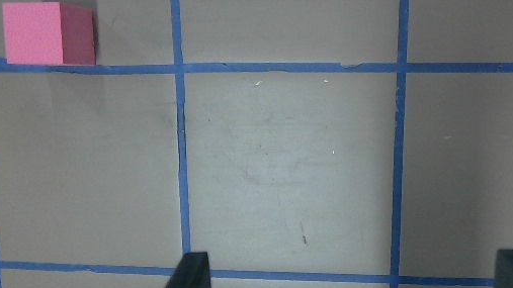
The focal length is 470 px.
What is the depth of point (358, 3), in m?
0.49
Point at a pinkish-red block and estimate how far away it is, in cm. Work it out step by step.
Location: (45, 33)
Endpoints: (48, 2), (48, 64)
Span in the image = 64 - 2 = 62 px
Physical span ~ 5.9 cm
Depth = focal length * physical span / span in the image = 470 * 5.9 / 62 = 44.7 cm
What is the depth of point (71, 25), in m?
0.48
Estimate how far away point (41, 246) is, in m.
0.57
